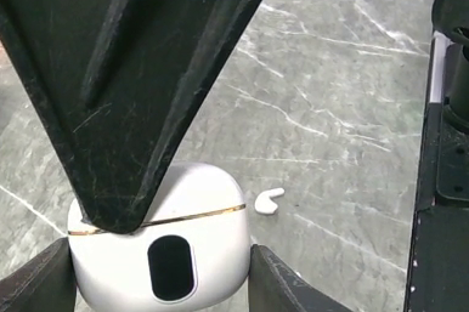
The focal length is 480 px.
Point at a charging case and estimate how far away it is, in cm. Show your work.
Position in the image: (185, 261)
Edge pixels: (73, 259), (247, 224)
Apparent size = sqrt((247 - 73)^2 + (259 - 224)^2) = 177 px
True size: about 5.0 cm
Distance from the camera = focal length * true size / apparent size = 480 * 5.0 / 177 = 13.6 cm
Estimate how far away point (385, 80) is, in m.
0.46
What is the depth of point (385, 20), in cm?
52.4
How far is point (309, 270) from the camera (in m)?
0.34
